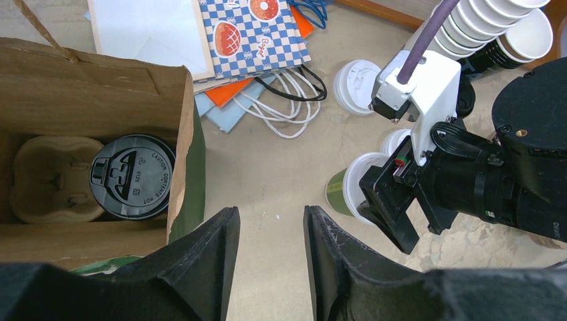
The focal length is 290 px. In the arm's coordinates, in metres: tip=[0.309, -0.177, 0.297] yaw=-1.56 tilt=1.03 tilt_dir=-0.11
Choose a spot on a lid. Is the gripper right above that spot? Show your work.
Lid: at (134, 160)
Spot straight below the gripper: (241, 215)
Offset right in the image ≈ -0.112 m
Offset up in the image ≈ 0.050 m
Image right, in the arm's axes = (cos(yaw), sin(yaw)) = (cos(-1.56), sin(-1.56)) = (0.011, -1.000)
Image up, in the arm's axes = (-sin(yaw), cos(yaw)) = (1.000, 0.011)
Move = offset right * image right + offset up * image up = -0.112 * (0.011, -1.000) + 0.050 * (1.000, 0.011) = (0.049, 0.113) m
Goal = tip + move = (0.309, -0.177) + (0.049, 0.113) = (0.358, -0.064) m
Length of the move = sqrt(0.049^2 + 0.113^2) = 0.123 m
Lined up (within 0.02 m)? 0.123 >= 0.02, so no
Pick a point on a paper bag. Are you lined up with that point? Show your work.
Paper bag: at (75, 93)
Spot straight below the gripper: (241, 215)
Offset right in the image ≈ -0.141 m
Offset up in the image ≈ 0.091 m
Image right, in the arm's axes = (cos(yaw), sin(yaw)) = (cos(-1.56), sin(-1.56)) = (0.011, -1.000)
Image up, in the arm's axes = (-sin(yaw), cos(yaw)) = (1.000, 0.011)
Move = offset right * image right + offset up * image up = -0.141 * (0.011, -1.000) + 0.091 * (1.000, 0.011) = (0.089, 0.142) m
Goal = tip + move = (0.309, -0.177) + (0.089, 0.142) = (0.398, -0.035) m
Length of the move = sqrt(0.089^2 + 0.142^2) = 0.168 m
Lined up (within 0.02 m)? 0.168 >= 0.02, so no
